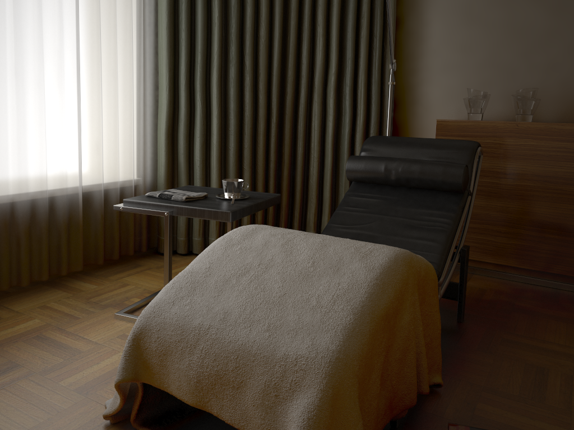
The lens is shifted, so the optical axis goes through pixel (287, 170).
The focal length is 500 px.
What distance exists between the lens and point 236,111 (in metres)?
3.03

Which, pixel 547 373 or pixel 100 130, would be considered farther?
pixel 100 130

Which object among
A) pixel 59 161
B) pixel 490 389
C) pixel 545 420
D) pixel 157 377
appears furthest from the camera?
pixel 59 161

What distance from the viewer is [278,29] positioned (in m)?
3.07

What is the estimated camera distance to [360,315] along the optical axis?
1.19 metres

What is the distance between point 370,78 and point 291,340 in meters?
2.42

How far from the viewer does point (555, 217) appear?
105 inches

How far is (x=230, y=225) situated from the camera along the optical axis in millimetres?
2480

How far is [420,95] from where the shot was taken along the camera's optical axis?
135 inches

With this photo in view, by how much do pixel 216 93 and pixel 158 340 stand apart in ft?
6.33

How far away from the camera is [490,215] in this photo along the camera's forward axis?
2.83 m

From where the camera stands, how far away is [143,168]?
2.95 metres

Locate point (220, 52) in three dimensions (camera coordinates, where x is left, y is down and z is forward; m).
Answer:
(0.40, -0.71, 2.96)

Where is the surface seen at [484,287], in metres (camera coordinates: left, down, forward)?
(-1.07, 0.63, 2.68)

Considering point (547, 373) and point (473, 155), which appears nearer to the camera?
point (547, 373)

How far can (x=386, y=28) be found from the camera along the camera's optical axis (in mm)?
3269

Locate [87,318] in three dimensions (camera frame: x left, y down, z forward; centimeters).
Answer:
(85, 63, 212)

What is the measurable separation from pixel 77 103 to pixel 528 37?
265cm

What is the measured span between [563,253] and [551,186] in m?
0.36

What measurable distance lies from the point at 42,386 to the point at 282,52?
7.49ft

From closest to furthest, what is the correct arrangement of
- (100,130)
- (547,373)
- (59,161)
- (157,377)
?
(157,377) < (547,373) < (59,161) < (100,130)

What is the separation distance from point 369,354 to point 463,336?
3.49ft

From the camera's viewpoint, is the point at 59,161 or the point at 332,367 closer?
the point at 332,367
